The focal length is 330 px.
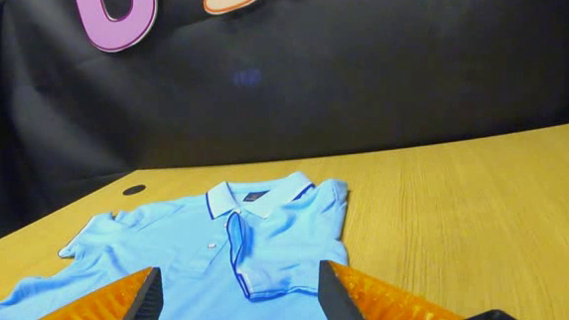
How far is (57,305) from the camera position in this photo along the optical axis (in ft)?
0.816

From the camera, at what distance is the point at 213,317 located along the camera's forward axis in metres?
0.247

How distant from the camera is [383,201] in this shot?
1.311ft

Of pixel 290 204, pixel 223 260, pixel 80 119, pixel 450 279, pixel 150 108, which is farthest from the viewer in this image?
pixel 80 119

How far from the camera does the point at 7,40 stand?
63.1cm

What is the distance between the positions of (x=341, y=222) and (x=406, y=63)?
326mm

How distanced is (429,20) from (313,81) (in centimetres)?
24.6

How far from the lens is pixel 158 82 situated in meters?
0.620

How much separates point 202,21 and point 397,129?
43.5cm

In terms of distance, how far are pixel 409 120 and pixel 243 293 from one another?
0.432m

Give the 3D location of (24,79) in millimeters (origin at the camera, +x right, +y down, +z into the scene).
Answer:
(-779, -265, 683)

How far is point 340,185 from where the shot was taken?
424 mm

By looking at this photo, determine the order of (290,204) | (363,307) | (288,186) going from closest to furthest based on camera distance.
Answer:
(363,307), (290,204), (288,186)

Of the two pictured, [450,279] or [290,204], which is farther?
[290,204]

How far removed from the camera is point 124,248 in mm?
368

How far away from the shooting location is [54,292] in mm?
271

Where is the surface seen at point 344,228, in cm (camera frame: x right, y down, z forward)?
(7.2, 9.2, 36.4)

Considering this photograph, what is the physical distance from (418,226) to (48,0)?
992 millimetres

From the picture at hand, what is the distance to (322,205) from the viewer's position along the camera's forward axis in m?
0.390

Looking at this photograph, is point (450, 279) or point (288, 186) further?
point (288, 186)

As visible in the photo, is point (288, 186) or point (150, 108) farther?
point (150, 108)

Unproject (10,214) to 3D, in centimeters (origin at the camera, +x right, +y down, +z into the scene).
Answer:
(-80.0, 21.2, 66.5)

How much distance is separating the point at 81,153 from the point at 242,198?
0.573 m
